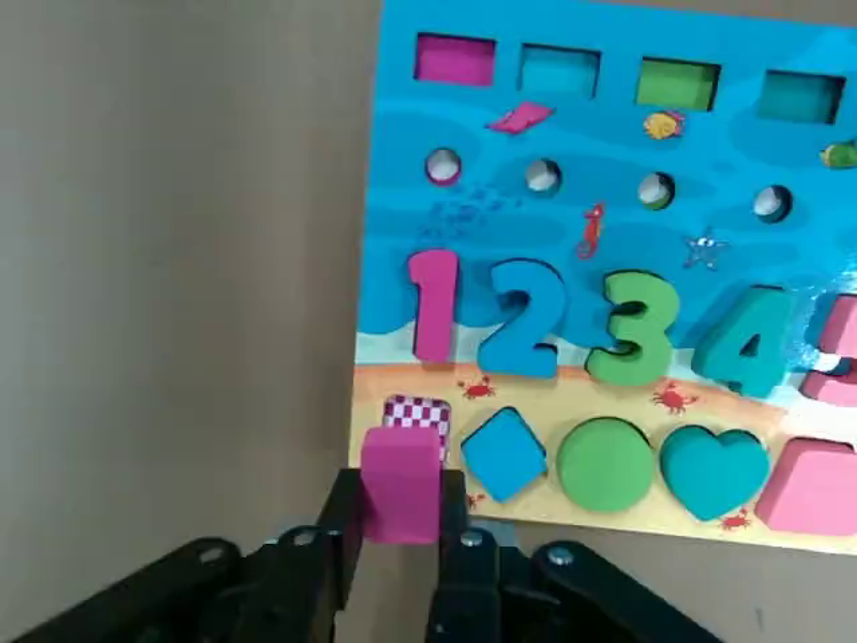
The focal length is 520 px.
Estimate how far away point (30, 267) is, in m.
0.182
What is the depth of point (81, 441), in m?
0.197
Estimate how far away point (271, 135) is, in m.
0.169
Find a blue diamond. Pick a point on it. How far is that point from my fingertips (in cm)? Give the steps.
Where the fingertips would meet: pixel (403, 497), depth ≈ 15.6 cm
Blue diamond: pixel (502, 452), depth ≈ 17.7 cm
Forward = object depth − fingertip depth = 17.7 − 15.6 = 2.1 cm
Right of the fingertips ≈ 3.3 cm
Down from the fingertips ≈ -0.9 cm
Straight-line distance = √(forward² + right² + down²) = √(2.1² + 3.3² + (-0.9)²) = 4.0 cm
